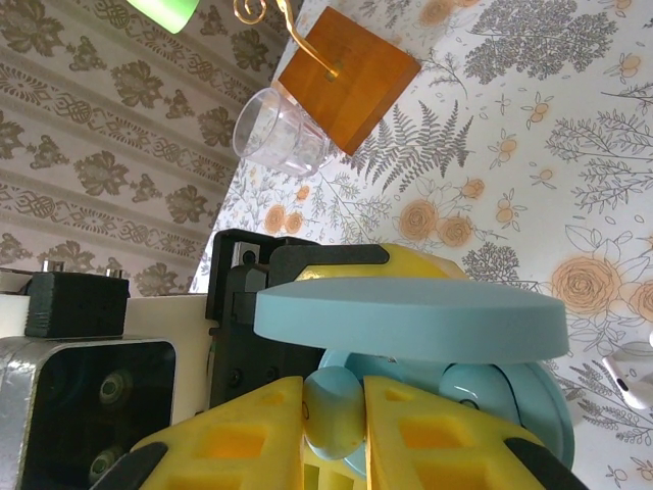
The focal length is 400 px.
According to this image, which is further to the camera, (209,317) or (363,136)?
(363,136)

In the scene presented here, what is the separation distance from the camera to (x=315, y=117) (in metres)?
0.494

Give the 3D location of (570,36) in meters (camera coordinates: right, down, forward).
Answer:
(0.196, -0.169, 0.319)

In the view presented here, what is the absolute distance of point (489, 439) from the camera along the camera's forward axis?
63 millimetres

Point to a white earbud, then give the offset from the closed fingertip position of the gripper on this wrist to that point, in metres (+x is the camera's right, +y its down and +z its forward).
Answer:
[638, 392], offset (0.180, 0.051, 0.138)

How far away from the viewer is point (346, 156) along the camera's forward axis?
46.3 cm

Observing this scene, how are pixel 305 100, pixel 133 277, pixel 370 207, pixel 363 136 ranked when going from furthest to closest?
pixel 133 277 > pixel 305 100 > pixel 363 136 > pixel 370 207

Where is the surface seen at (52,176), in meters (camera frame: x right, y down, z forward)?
(-0.382, -0.095, 0.544)

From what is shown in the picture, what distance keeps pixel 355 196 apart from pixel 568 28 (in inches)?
9.39

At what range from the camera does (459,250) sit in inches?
13.29

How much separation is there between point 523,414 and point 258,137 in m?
0.450

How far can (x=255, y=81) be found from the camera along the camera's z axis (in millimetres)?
697

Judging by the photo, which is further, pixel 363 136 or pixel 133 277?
pixel 133 277

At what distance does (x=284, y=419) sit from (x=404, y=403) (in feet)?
0.075

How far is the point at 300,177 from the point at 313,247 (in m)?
0.395

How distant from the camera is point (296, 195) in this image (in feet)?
1.668

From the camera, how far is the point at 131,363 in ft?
0.325

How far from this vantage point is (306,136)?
0.454m
